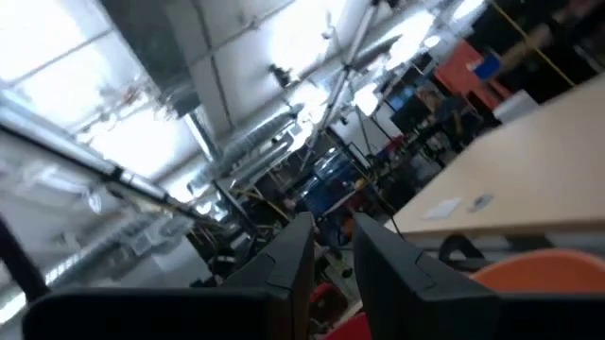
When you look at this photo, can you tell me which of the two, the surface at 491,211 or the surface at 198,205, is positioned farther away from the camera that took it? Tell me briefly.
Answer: It would be the surface at 198,205.
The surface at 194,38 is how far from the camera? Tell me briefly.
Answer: Roughly 8 ft from the viewpoint.
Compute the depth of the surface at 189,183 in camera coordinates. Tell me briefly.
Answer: The depth is 12 ft.
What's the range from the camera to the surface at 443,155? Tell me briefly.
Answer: 11 ft from the camera.
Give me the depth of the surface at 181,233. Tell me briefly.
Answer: About 14 ft.
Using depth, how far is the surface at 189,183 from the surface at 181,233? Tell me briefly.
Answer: Looks like 3 ft.
